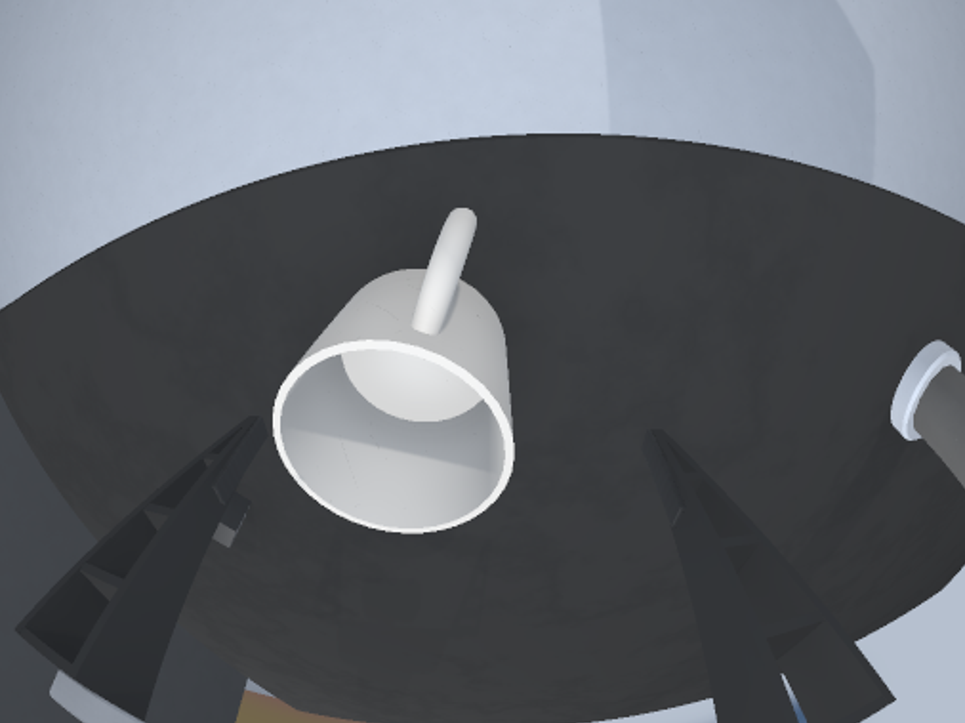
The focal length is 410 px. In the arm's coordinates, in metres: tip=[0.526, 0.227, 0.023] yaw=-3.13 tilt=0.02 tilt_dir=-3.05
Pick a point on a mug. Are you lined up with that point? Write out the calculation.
Mug: pixel (405, 409)
Going straight down, the gripper lands at: (454, 372)
Error right in the image ≈ -0.033 m
Error up in the image ≈ -0.065 m
Image right, in the arm's axes = (cos(yaw), sin(yaw)) = (cos(-3.13), sin(-3.13)) = (-1.000, -0.012)
Image up, in the arm's axes = (-sin(yaw), cos(yaw)) = (0.012, -1.000)
Move = error right * image right + error up * image up = -0.033 * (-1.000, -0.012) + (-0.065) * (0.012, -1.000) = (0.032, 0.065) m
Goal = tip + move = (0.526, 0.227) + (0.032, 0.065) = (0.558, 0.292) m
Distance to move = sqrt(0.032^2 + 0.065^2) = 0.072 m
Lined up (within 0.02 m)? 0.072 >= 0.02, so no
